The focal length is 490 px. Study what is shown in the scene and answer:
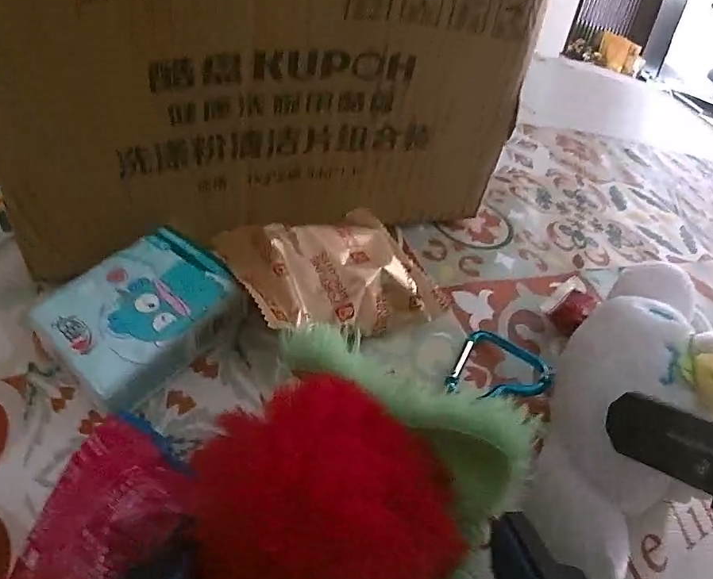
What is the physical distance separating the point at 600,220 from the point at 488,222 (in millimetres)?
99

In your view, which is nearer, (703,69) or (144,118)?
(144,118)

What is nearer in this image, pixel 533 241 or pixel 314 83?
pixel 314 83

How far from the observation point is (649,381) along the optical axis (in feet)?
0.443

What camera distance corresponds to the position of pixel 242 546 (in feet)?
0.282

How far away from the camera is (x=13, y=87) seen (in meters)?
0.132

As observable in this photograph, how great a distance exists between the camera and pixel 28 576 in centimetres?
9.5

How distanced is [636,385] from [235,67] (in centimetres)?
17.6

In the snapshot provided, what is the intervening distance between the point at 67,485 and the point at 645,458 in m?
0.162

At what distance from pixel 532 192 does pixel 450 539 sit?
0.270 metres

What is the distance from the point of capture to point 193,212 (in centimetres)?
20.3

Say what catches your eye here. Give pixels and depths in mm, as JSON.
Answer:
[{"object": "blue carabiner", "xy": [500, 363], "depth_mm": 201}, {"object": "gold snack wrapper", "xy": [337, 284], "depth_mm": 182}, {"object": "cardboard box", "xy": [250, 93], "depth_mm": 174}, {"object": "light blue tissue pack", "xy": [139, 324], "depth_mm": 156}, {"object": "red plush strawberry", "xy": [329, 530], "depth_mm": 89}, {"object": "pink packet", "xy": [91, 530], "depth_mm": 100}]

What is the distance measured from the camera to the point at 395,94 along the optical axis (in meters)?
0.196

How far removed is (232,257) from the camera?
7.27 inches

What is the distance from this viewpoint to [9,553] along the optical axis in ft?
0.372

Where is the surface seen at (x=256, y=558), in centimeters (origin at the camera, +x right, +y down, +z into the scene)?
(-2.1, 5.3, 8.5)

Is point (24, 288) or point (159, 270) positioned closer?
point (159, 270)

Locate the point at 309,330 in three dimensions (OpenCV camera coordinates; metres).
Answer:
(-0.012, 0.011, 0.128)
